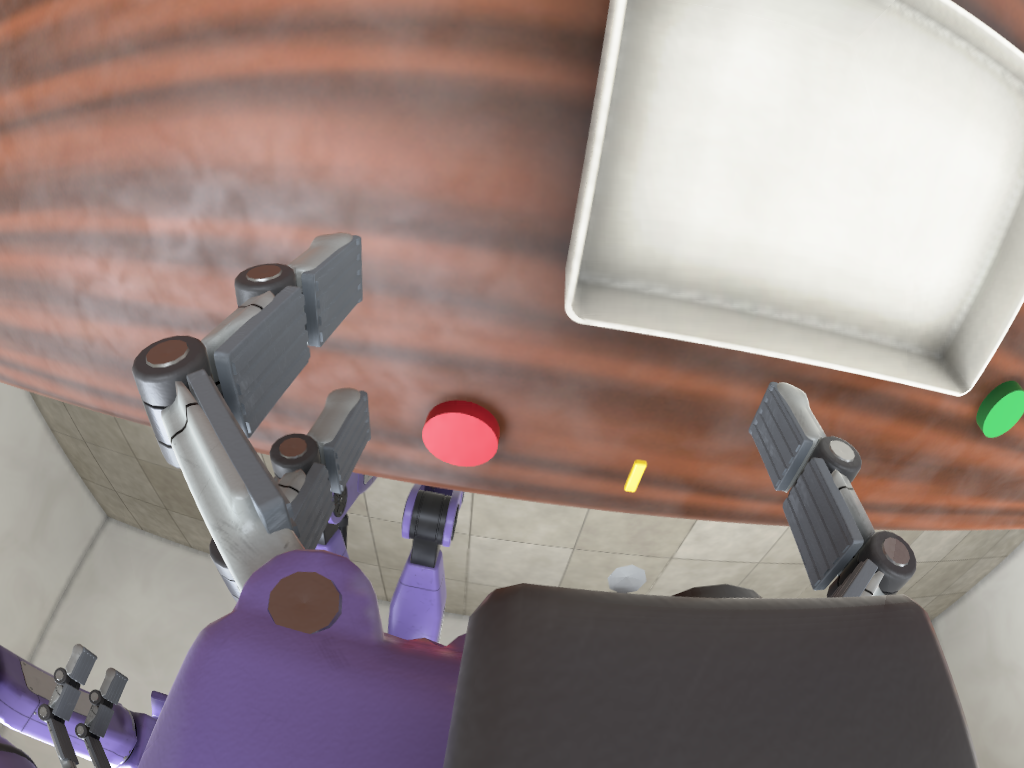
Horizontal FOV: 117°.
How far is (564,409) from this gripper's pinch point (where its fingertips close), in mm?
112

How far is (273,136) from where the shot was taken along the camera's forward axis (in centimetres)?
18.2

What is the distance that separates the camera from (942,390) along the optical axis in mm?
186

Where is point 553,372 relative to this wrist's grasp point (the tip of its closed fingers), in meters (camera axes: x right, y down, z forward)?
(0.003, -0.003, 0.096)

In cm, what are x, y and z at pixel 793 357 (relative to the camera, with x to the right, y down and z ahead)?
(11.7, -1.1, 18.7)

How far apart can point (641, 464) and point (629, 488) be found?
1.5 cm

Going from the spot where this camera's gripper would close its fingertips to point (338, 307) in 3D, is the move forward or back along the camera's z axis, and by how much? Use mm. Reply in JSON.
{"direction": "back", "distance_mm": 27}

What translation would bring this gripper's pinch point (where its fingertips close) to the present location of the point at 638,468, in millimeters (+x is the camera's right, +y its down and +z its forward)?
(33, 36, 41)

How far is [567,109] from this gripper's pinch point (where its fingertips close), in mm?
102

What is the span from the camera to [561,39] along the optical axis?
0.498ft

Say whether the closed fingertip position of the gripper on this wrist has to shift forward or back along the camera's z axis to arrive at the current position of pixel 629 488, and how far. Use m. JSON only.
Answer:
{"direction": "forward", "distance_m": 0.049}

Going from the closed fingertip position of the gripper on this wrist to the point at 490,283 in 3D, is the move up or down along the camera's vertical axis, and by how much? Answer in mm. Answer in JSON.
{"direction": "up", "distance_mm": 42}

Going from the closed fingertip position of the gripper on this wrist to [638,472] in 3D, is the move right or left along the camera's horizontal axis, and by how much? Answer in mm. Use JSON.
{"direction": "right", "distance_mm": 33}

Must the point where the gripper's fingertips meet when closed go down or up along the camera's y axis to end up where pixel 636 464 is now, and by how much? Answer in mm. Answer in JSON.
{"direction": "down", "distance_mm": 34}

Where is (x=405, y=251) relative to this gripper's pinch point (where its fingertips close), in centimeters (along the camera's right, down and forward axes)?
(-6.5, -5.6, 6.1)

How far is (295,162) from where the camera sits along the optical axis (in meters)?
0.190

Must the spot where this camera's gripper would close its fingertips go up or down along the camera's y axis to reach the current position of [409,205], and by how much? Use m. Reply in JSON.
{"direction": "up", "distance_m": 0.073}

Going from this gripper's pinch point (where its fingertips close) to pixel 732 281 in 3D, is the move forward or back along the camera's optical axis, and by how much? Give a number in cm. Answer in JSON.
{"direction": "forward", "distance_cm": 5.0}
